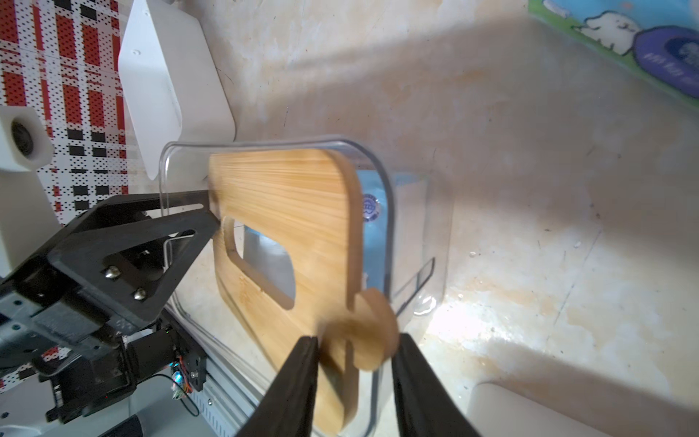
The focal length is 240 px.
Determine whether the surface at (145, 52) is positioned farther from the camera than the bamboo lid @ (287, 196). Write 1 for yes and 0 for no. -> 1
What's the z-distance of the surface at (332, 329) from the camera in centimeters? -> Approx. 8.8 cm
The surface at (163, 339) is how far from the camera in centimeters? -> Approx. 42.0 cm
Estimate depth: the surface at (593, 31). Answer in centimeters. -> Approx. 11.3 cm
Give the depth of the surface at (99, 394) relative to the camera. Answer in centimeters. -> Approx. 33.0 cm
